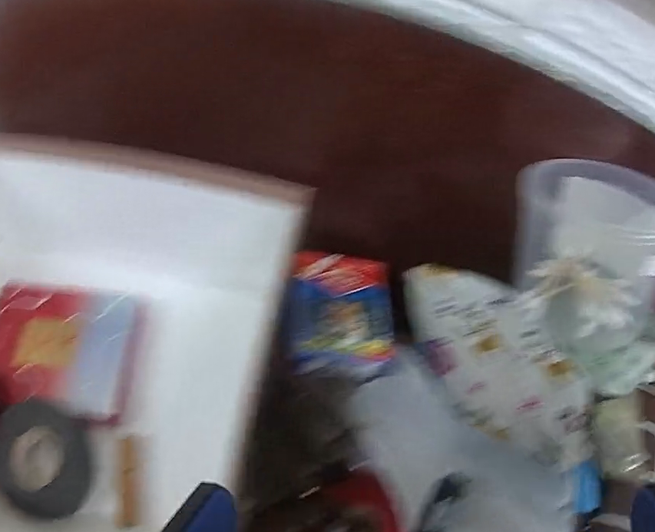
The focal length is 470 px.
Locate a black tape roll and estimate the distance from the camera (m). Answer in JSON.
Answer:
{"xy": [43, 458], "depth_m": 0.253}

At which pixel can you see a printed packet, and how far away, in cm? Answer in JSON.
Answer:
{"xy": [496, 343], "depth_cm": 25.8}

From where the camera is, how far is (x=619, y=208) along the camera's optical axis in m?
0.27

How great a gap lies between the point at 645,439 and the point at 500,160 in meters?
0.22

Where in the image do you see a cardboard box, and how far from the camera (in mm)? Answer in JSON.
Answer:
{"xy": [127, 213], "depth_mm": 326}

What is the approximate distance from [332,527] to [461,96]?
0.26 m

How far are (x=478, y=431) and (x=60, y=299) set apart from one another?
0.31 meters

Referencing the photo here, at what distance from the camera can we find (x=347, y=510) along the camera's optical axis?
0.830 ft

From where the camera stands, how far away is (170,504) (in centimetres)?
25.1

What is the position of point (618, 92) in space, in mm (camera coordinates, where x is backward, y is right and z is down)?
(-239, 167, -117)

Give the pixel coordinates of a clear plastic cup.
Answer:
(603, 213)

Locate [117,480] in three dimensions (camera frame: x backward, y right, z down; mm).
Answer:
(-256, -139, 123)

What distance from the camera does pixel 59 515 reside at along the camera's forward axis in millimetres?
229

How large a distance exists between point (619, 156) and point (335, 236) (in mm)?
203

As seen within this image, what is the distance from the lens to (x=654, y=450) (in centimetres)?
26.5

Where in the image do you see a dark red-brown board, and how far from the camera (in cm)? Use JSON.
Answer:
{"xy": [281, 82], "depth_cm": 27.5}

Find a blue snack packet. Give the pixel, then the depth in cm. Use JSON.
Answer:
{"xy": [342, 312], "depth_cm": 30.8}

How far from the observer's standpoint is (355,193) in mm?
318

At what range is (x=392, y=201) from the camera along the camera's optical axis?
0.32 metres

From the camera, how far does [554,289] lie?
27.7 centimetres
